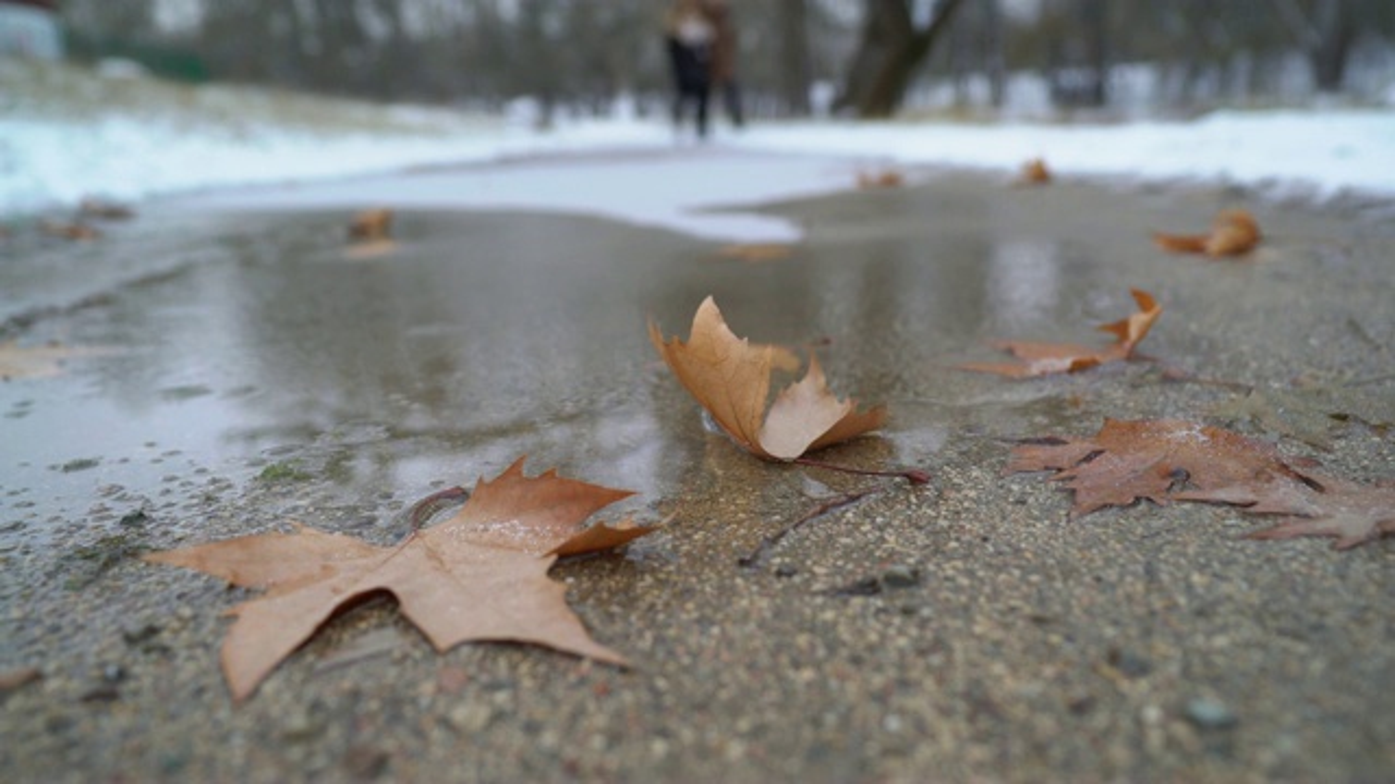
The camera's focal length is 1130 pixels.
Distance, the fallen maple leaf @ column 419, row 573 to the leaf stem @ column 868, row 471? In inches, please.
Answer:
~7.1 inches
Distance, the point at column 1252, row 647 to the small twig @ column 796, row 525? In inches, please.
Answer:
~6.0 inches
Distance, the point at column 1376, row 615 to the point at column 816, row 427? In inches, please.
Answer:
~8.4 inches
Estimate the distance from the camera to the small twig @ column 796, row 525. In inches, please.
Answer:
~16.0 inches
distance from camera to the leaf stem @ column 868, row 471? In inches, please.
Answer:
~17.7 inches
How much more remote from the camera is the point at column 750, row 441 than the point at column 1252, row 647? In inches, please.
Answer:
~5.7 inches
